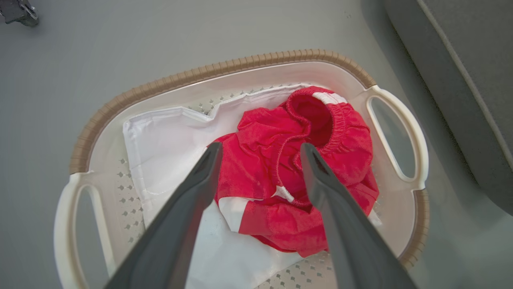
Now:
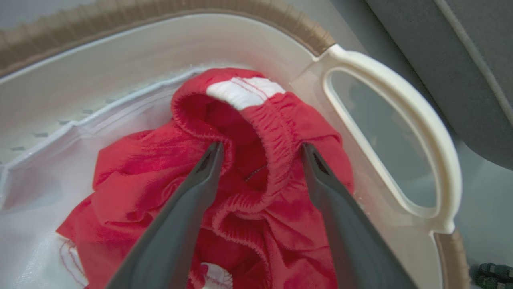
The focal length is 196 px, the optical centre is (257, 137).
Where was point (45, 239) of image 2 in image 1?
[201, 147]
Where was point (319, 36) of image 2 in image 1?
[368, 79]
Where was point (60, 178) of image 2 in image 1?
[224, 118]
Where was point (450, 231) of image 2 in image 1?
[421, 188]
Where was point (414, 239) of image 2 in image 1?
[403, 197]
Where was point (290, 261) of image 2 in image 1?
hidden
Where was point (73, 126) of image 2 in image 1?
[246, 95]
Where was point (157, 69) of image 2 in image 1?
[289, 79]
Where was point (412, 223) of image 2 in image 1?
[403, 188]
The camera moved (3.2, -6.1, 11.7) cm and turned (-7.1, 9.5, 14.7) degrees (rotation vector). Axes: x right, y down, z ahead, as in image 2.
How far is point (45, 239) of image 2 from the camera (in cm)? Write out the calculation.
Same point in image 1: (201, 147)
Lens distortion: too large to triangulate
Depth: about 12.4 cm
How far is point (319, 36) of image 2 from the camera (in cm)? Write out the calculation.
Same point in image 1: (368, 79)
Lens distortion: small
Corrected for the turn = (368, 79) rotated by (7.1, -9.5, -14.7) degrees = (313, 35)
Shift in x = 313 - 319 = -6 px, too small to triangulate
Depth: about 9.3 cm
